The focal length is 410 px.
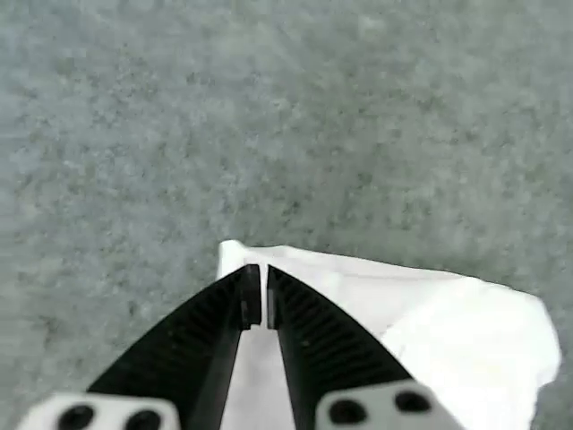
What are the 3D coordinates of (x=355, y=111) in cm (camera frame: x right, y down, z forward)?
(4.2, -5.1, 21.5)

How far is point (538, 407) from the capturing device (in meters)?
0.23

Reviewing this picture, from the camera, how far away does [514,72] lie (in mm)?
253

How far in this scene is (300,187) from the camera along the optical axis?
7.85 inches

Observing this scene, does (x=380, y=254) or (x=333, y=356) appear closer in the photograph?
(x=333, y=356)

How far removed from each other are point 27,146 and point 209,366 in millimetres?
133

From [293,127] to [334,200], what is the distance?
4.2cm

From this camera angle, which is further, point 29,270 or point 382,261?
point 382,261

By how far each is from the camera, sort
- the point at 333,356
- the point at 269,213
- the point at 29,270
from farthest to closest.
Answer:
the point at 269,213 → the point at 29,270 → the point at 333,356

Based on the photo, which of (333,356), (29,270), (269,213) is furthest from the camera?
(269,213)

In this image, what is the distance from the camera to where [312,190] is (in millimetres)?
201

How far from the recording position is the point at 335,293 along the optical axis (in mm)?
180

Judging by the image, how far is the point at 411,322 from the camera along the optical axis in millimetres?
186

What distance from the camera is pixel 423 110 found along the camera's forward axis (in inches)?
8.97

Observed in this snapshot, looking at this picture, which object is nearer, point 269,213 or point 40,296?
point 40,296

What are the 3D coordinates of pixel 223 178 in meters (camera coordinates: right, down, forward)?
(-0.025, -0.014, 0.189)

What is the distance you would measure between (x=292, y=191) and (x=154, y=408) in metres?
0.14

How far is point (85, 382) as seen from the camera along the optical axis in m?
0.16

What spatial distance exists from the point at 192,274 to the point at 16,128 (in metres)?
0.09

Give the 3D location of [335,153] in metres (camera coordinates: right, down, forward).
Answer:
(0.030, -0.028, 0.208)

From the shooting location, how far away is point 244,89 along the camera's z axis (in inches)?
7.81

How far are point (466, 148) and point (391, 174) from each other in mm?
53

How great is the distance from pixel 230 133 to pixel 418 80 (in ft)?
0.37
